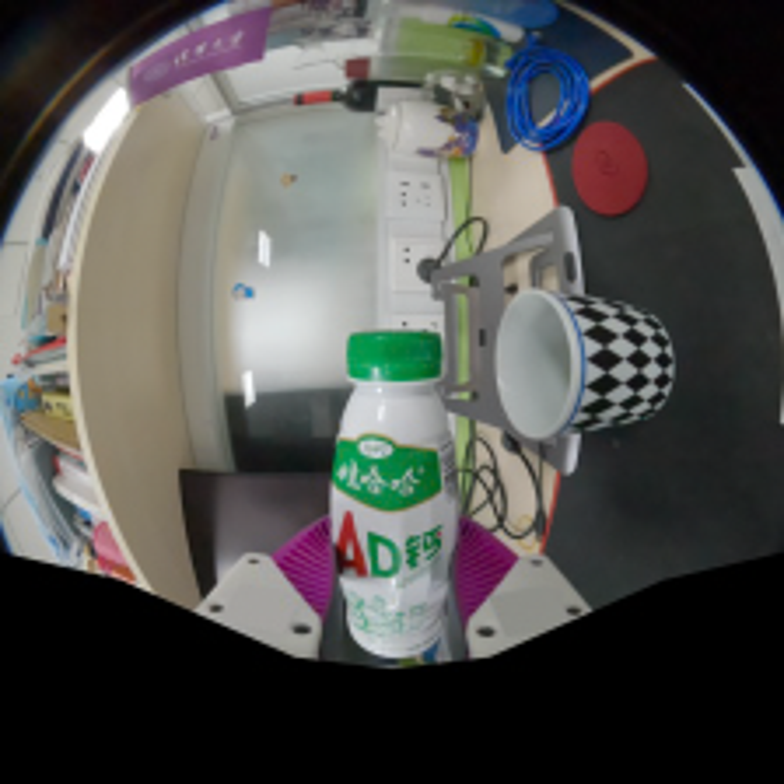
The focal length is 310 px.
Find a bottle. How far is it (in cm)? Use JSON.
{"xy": [393, 498], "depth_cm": 9.3}
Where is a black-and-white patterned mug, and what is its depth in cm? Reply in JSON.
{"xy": [582, 362], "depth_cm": 11.3}
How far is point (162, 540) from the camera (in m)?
0.286
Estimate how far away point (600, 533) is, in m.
0.189
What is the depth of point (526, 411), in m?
0.162
